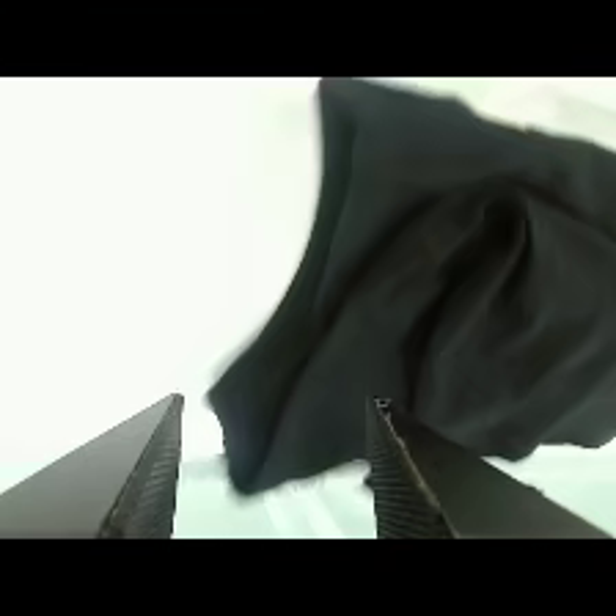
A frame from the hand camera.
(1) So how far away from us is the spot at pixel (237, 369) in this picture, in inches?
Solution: 11.2 inches.
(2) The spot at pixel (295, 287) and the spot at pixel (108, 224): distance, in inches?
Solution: 3.2 inches.
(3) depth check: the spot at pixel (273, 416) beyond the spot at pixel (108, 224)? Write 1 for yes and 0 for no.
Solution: 1
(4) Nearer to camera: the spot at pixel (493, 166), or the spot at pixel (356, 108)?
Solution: The spot at pixel (356, 108).
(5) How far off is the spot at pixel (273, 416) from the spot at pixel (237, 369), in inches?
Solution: 1.3 inches.
